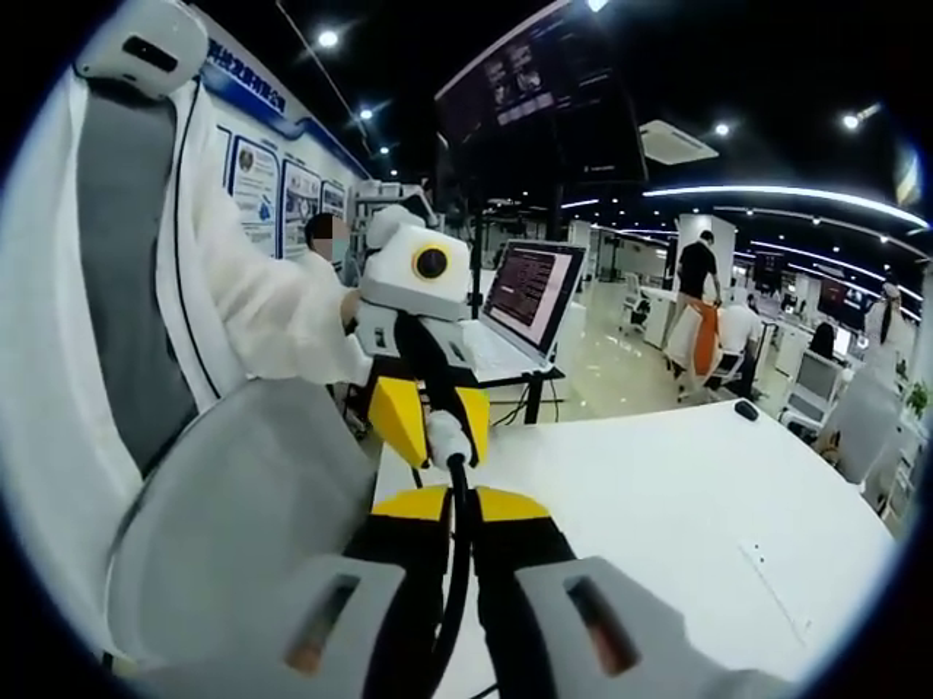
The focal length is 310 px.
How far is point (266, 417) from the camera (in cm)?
29.9
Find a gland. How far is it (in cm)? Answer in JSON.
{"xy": [448, 434], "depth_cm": 14.3}
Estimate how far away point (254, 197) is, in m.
1.599
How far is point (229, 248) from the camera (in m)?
0.266
